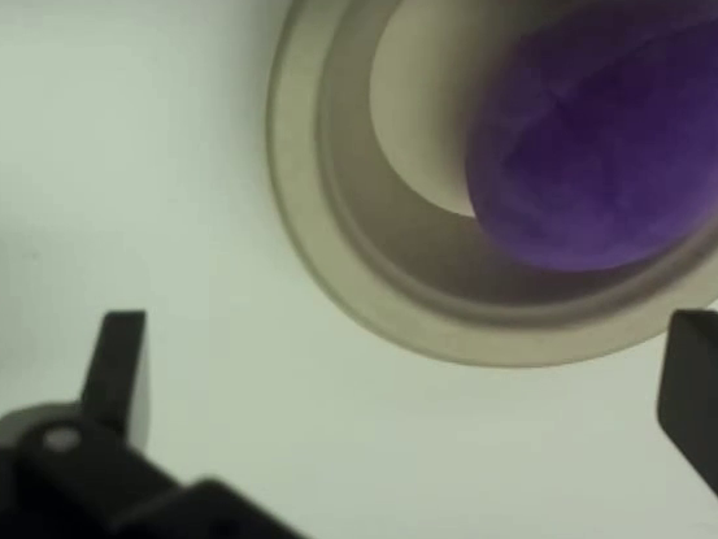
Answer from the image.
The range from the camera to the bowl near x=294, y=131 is 25.3 cm.
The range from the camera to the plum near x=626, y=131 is 22.6 cm.
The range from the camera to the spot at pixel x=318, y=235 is 26.8 cm.
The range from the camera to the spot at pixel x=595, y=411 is 35.9 cm.
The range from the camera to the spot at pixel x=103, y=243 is 30.0 cm.
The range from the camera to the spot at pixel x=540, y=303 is 29.4 cm.
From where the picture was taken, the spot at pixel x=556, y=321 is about 29.3 cm away.
